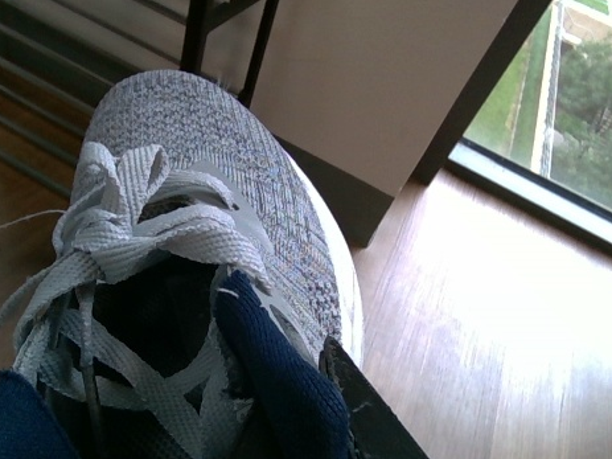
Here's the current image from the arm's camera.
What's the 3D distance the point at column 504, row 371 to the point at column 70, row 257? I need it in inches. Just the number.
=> 34.2
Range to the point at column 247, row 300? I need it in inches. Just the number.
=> 3.2
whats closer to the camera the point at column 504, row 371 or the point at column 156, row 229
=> point at column 156, row 229
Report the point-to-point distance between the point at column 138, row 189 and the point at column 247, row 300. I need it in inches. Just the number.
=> 1.9
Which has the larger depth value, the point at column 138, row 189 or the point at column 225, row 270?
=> point at column 138, row 189
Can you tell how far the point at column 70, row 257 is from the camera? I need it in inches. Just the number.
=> 3.9
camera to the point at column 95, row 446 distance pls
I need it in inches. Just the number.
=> 3.9
